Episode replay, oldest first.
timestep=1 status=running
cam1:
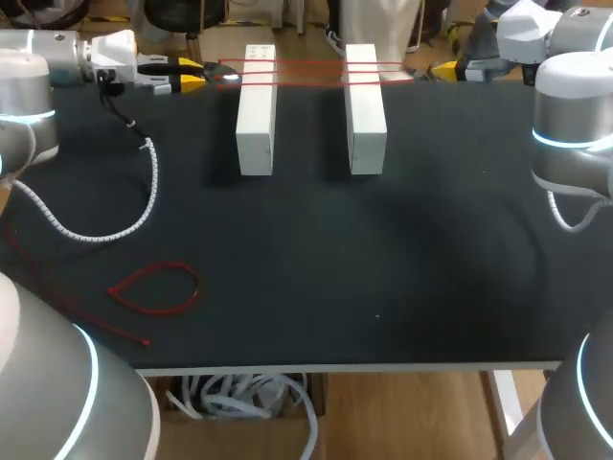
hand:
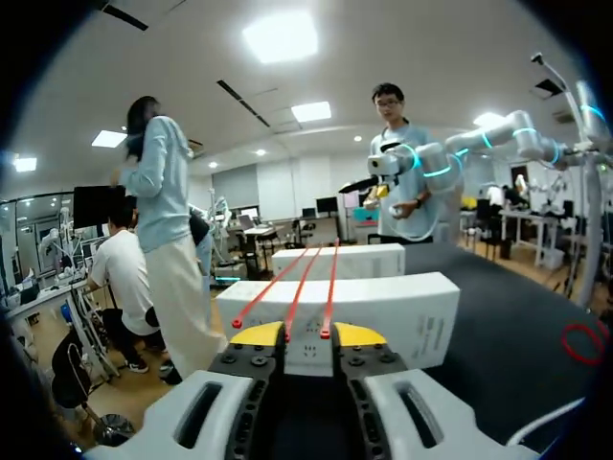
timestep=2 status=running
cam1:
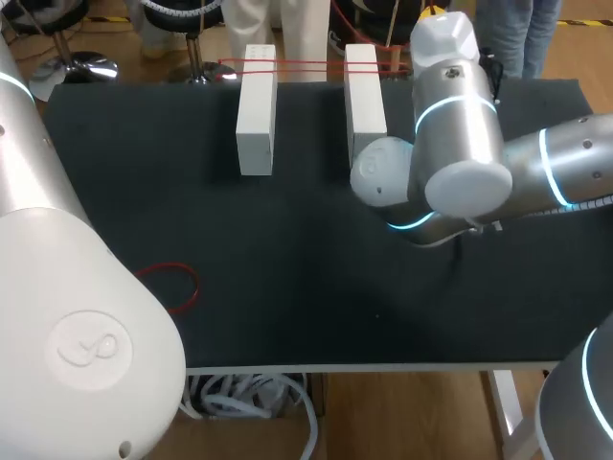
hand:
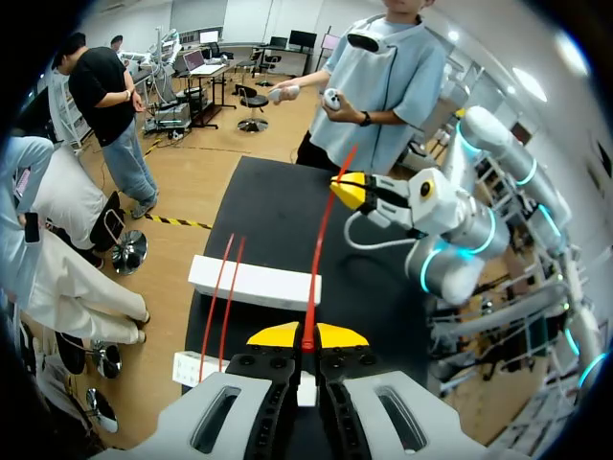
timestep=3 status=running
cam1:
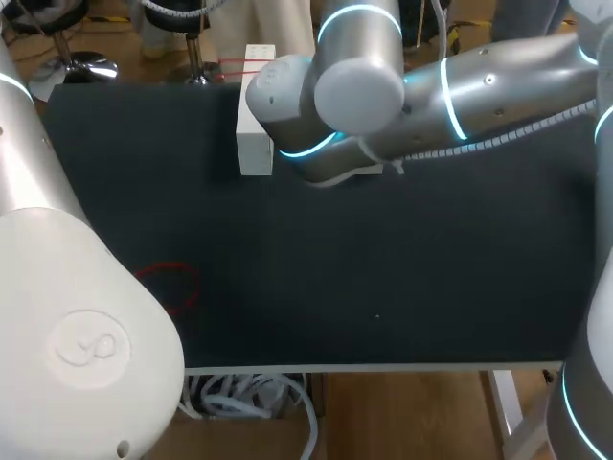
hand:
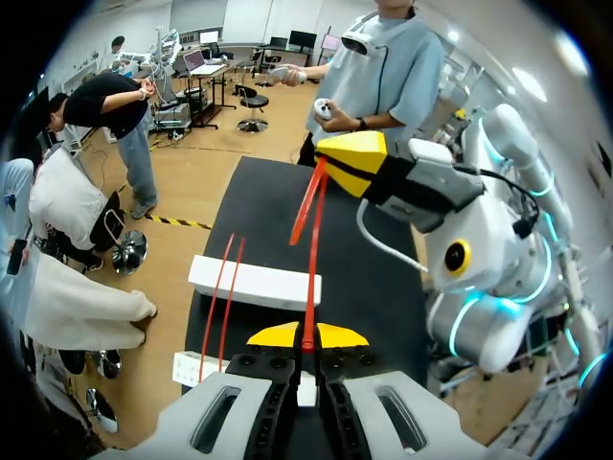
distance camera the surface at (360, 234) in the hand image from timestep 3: 0.65 meters
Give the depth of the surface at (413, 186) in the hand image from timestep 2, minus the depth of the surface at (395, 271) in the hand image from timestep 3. -0.34 meters
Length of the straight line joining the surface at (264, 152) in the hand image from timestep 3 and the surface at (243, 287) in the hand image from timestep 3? 1.83 meters
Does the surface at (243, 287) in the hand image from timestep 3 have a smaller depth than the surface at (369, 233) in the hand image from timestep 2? yes
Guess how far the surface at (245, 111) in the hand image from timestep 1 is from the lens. 2.57 meters
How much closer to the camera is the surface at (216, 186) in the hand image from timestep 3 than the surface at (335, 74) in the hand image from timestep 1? 0.36 meters
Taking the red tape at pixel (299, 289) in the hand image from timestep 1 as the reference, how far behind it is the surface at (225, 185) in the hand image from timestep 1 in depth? 5.17 meters
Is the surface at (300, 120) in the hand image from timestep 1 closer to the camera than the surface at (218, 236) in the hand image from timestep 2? no
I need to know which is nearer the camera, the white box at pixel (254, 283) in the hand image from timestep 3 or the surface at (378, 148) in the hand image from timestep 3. the surface at (378, 148) in the hand image from timestep 3
